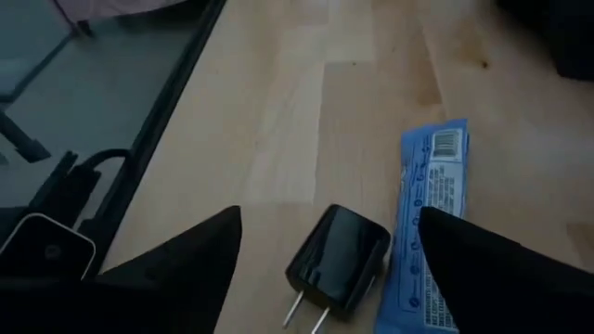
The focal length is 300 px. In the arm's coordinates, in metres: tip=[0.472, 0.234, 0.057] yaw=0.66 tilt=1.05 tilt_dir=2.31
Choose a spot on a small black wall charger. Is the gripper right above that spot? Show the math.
Small black wall charger: pixel (339, 260)
Spot straight below the gripper: (331, 247)
Offset right in the picture ≈ 0.004 m
Offset up in the picture ≈ -0.005 m
Picture right, in the arm's axes = (cos(yaw), sin(yaw)) = (cos(0.66), sin(0.66)) = (0.790, 0.613)
Picture up, in the arm's axes = (-sin(yaw), cos(yaw)) = (-0.613, 0.790)
Move = offset right · picture right + offset up · picture up = 0.004 · (0.790, 0.613) + (-0.005) · (-0.613, 0.790) = (0.006, -0.001) m
Target = tip + move = (0.472, 0.234) + (0.006, -0.001) = (0.478, 0.233) m
Length of the move = √(0.006² + (-0.001)²) = 0.006 m
Lined up (within 0.02 m)? 0.006 < 0.02, so yes
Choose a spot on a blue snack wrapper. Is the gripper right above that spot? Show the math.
Blue snack wrapper: pixel (415, 190)
Spot straight below the gripper: (331, 247)
Offset right in the picture ≈ 0.045 m
Offset up in the picture ≈ 0.035 m
Picture right, in the arm's axes = (cos(yaw), sin(yaw)) = (cos(0.66), sin(0.66)) = (0.790, 0.613)
Picture up, in the arm's axes = (-sin(yaw), cos(yaw)) = (-0.613, 0.790)
Move = offset right · picture right + offset up · picture up = 0.045 · (0.790, 0.613) + 0.035 · (-0.613, 0.790) = (0.014, 0.055) m
Target = tip + move = (0.472, 0.234) + (0.014, 0.055) = (0.486, 0.289) m
Length of the move = √(0.014² + 0.055²) = 0.057 m
Lined up (within 0.02 m)? 0.057 ≥ 0.02, so no
